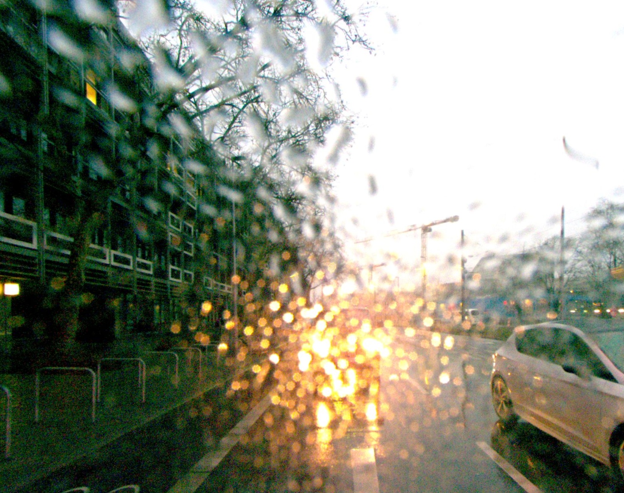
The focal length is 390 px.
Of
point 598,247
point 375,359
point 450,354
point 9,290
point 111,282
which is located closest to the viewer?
point 375,359

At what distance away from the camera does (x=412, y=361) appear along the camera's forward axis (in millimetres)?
13203

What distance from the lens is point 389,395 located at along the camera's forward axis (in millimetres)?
7698

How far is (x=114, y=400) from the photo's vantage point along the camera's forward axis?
8.35m

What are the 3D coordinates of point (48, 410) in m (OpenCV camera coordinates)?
(-4.92, 3.12, 7.44)

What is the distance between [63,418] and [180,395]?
2.38 metres

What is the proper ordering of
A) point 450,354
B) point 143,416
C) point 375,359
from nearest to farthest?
point 143,416 → point 375,359 → point 450,354

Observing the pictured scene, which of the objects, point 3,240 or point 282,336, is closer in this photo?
point 3,240

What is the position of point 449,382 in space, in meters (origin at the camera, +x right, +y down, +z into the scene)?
(3.41, 3.29, 8.73)

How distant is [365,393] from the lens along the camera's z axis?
26.2 ft

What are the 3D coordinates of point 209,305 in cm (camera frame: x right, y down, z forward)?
(-1056, 642, 4181)

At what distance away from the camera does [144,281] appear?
2755 cm

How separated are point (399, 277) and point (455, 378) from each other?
58.8 m

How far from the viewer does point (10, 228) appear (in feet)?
59.1

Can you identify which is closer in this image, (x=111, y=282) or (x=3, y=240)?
(x=3, y=240)

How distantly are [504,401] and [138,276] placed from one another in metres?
24.7

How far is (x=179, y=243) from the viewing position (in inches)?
1374

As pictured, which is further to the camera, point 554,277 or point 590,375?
point 554,277

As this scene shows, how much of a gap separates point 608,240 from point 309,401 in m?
62.4

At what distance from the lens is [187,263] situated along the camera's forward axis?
121ft

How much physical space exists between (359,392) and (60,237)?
16.5 m

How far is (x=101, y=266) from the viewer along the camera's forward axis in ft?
78.1

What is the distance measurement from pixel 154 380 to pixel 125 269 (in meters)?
14.8
